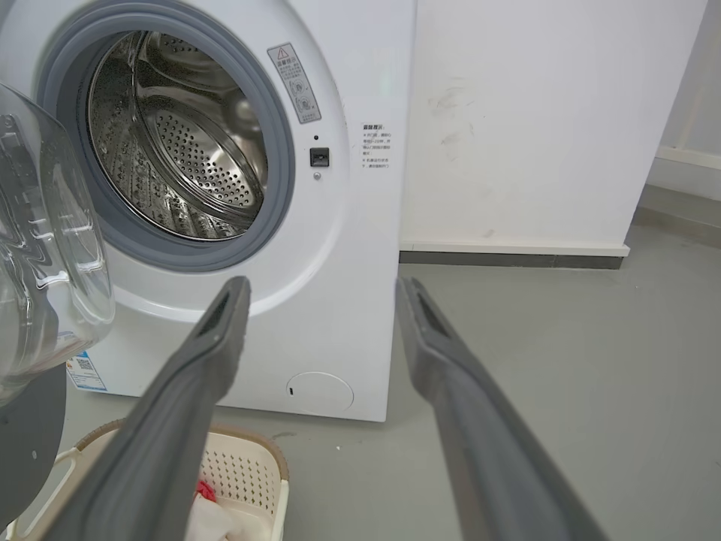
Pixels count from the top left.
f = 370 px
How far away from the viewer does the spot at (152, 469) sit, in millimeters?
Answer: approx. 59 mm
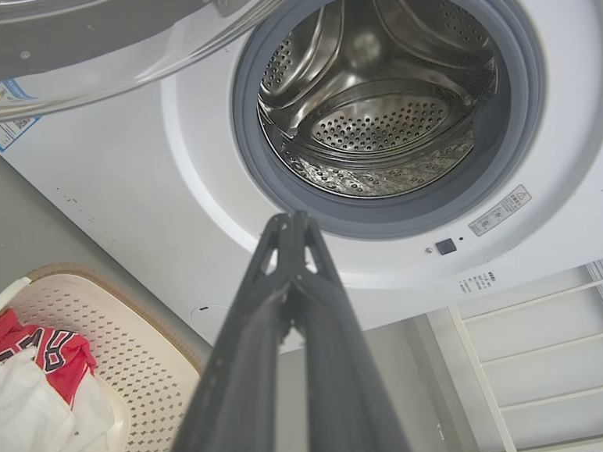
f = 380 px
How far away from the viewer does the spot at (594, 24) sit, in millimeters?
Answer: approx. 344 mm
